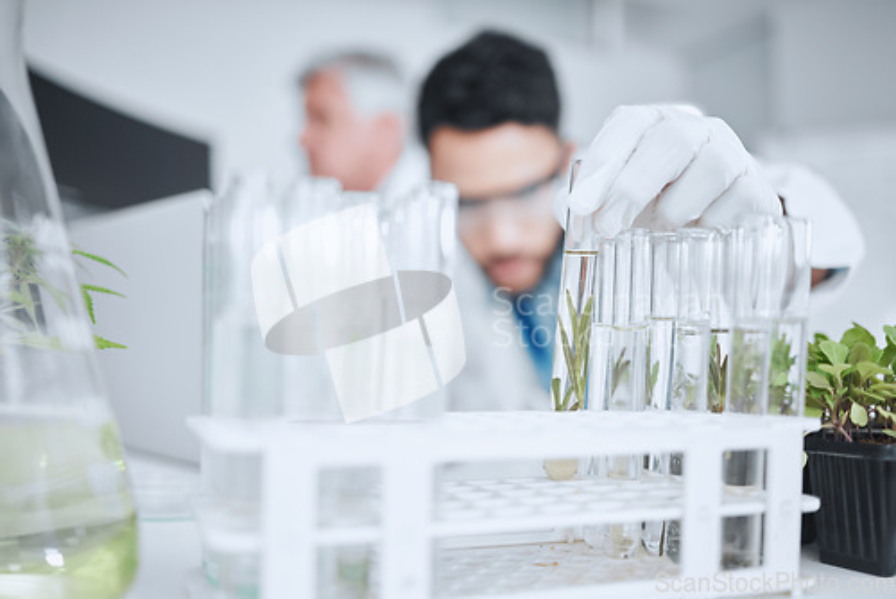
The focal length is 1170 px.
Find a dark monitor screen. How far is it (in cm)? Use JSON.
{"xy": [113, 151], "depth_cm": 151.6}
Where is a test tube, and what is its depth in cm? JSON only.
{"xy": [751, 372], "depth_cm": 49.1}
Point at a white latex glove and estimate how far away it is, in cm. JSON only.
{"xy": [665, 173], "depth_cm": 54.7}
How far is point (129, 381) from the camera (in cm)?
96.2
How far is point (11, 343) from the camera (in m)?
0.43
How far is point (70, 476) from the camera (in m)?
0.43
